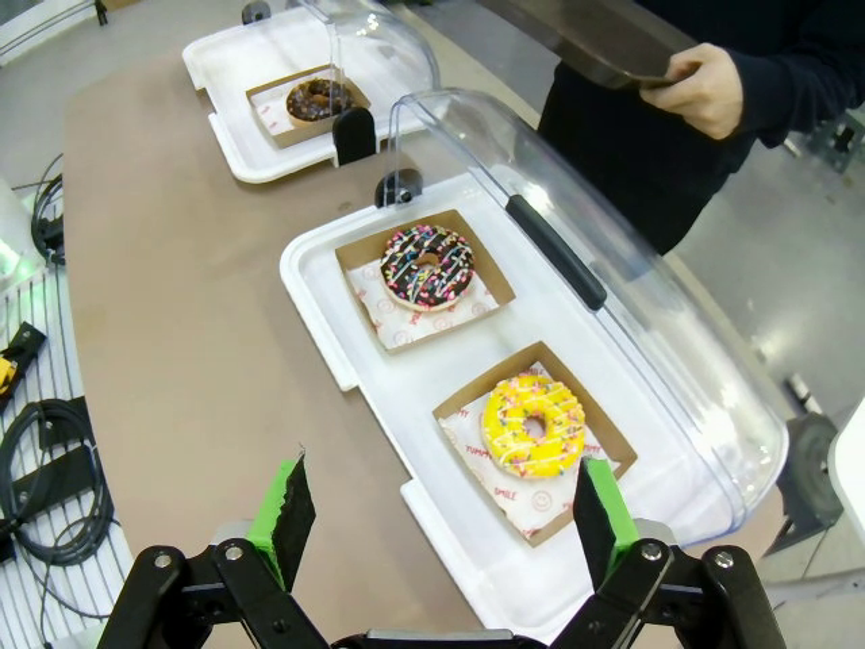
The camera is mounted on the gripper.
If the screen darkens row by row starting at the bottom, which of the yellow donut at <523, 398> or the sprinkled donut at <427, 262> goes dark first?
the yellow donut
Which half, bottom or top, does the brown cardboard box at <611, 438> occupy after the frame is given a three-quarter turn clockwise?
top
Hooking the brown cardboard box at <611, 438> and towing it rightward across the picture would take it which way, toward the centre or away from the centre?
away from the centre
